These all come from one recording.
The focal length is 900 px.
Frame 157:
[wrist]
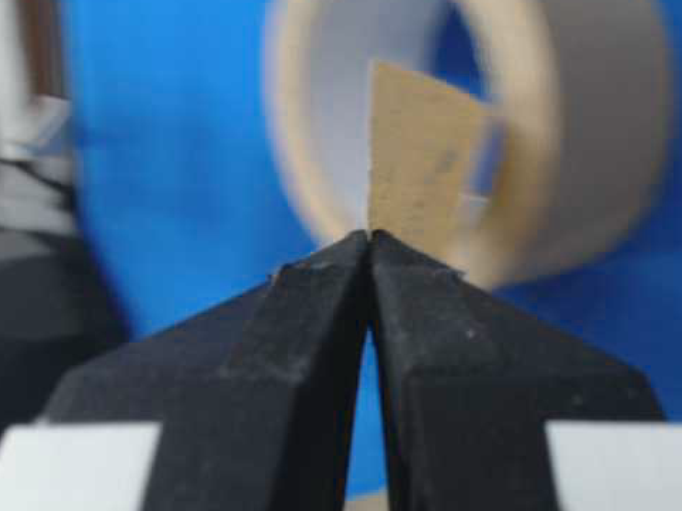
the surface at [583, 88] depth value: 186 mm.
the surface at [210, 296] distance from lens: 399 mm.
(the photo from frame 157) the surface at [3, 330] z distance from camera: 465 mm.
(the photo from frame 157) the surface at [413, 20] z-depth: 252 mm.
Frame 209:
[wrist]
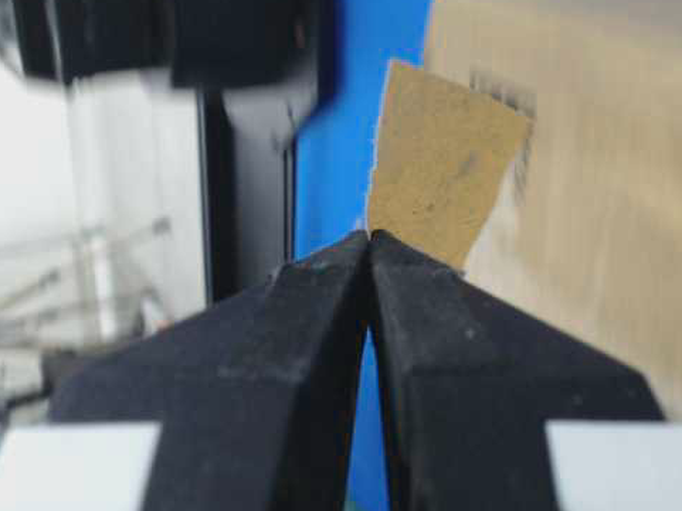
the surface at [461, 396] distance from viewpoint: 74 mm.
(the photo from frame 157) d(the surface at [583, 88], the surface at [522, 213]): 29 mm.
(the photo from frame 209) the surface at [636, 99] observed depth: 195 mm.
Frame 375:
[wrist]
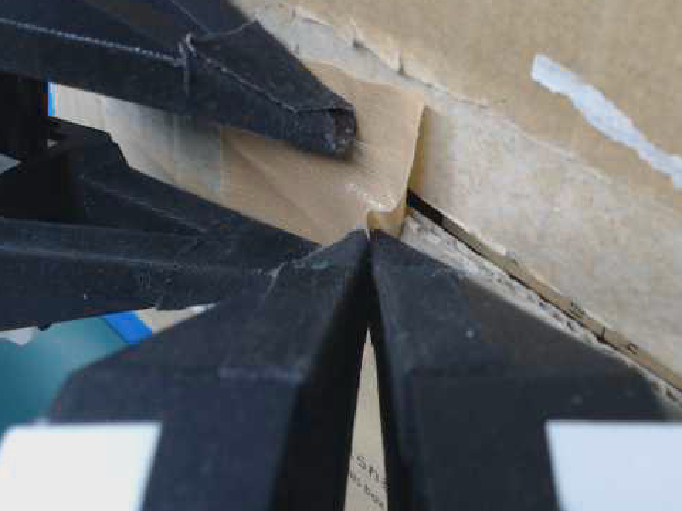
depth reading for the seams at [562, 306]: 133 mm.
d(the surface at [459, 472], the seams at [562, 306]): 72 mm.
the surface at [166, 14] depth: 159 mm.
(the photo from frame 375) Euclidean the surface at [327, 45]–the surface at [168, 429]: 99 mm.
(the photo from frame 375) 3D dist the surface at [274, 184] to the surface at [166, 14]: 40 mm.
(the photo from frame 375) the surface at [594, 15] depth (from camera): 111 mm.
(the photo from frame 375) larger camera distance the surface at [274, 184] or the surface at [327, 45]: The surface at [274, 184].
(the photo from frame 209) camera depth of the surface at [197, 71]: 536 mm.
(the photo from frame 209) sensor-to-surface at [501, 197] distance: 246 mm.
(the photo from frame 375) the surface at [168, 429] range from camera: 69 mm.
